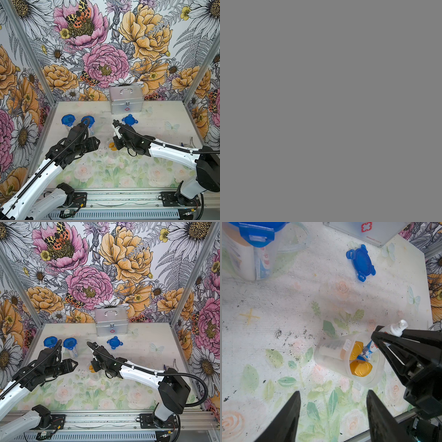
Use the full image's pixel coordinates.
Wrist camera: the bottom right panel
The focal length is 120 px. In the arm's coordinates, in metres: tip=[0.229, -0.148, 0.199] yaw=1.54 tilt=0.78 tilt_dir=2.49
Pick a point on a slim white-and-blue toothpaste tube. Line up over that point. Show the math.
Slim white-and-blue toothpaste tube: at (369, 348)
Going straight down, the gripper lands at: (290, 366)
Offset right in the picture ≈ 0.104 m
Offset up in the picture ≈ 0.035 m
Picture right, in the arm's axes = (cos(yaw), sin(yaw)) = (cos(1.54), sin(1.54)) = (0.031, 1.000)
Picture up, in the arm's axes = (-sin(yaw), cos(yaw)) = (-1.000, 0.031)
Move = offset right × picture right + offset up × picture up = 0.104 × (0.031, 1.000) + 0.035 × (-1.000, 0.031) = (-0.032, 0.105) m
Target = tip + move = (0.229, -0.148) + (-0.032, 0.105) = (0.197, -0.043) m
Length of the move = √((-0.032)² + 0.105²) = 0.110 m
Lined up to begin with (within 0.02 m)? 0.110 ≥ 0.02, so no
